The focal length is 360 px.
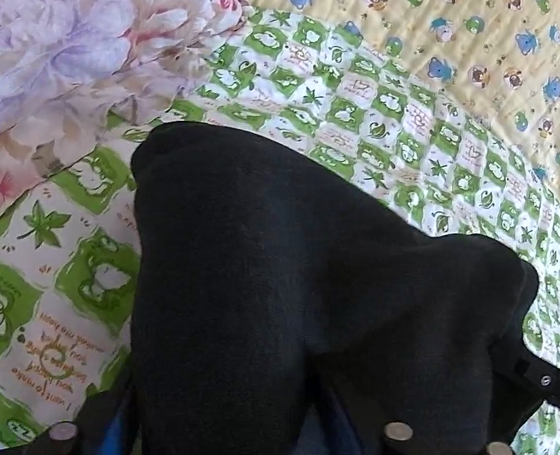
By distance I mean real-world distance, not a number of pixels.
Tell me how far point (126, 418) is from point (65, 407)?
0.182 feet

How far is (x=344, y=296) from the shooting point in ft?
0.402

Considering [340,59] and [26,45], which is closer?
[26,45]

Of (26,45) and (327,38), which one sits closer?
(26,45)

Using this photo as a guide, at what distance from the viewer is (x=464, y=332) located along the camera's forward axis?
5.14 inches

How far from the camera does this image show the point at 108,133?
0.204 m

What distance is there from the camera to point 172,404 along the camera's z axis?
0.269 feet

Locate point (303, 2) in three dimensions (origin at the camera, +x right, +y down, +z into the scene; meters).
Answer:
(0.037, -0.273, 0.378)

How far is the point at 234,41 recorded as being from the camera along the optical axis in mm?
337

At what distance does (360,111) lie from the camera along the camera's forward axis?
0.377m

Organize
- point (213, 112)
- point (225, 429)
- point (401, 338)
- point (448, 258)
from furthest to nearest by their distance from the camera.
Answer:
point (213, 112), point (448, 258), point (401, 338), point (225, 429)

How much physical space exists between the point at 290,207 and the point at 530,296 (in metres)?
0.145

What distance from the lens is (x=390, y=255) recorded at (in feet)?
0.442

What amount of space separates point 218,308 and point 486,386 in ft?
0.391

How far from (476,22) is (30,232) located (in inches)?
19.89

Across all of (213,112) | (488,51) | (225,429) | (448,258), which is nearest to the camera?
(225,429)

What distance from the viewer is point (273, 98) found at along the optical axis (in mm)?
334

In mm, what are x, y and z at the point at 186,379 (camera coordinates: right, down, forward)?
(-23, 39, 85)

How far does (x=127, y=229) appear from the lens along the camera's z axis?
172mm

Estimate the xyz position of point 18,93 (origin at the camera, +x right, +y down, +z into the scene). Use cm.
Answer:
(-15.4, -8.9, 16.8)

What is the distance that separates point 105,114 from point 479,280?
0.779ft

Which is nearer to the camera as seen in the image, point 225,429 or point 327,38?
point 225,429

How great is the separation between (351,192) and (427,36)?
374mm
